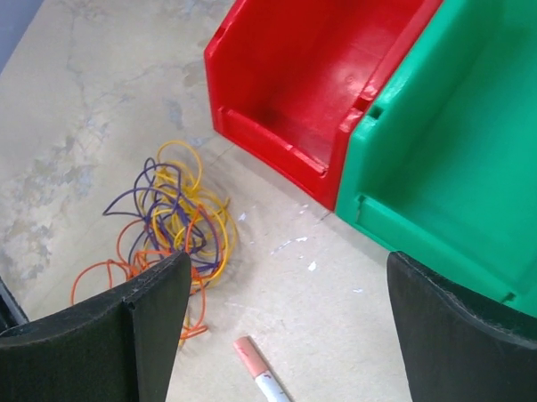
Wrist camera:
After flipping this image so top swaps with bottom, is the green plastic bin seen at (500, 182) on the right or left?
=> right
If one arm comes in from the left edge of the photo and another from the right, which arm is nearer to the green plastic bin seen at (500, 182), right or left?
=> right
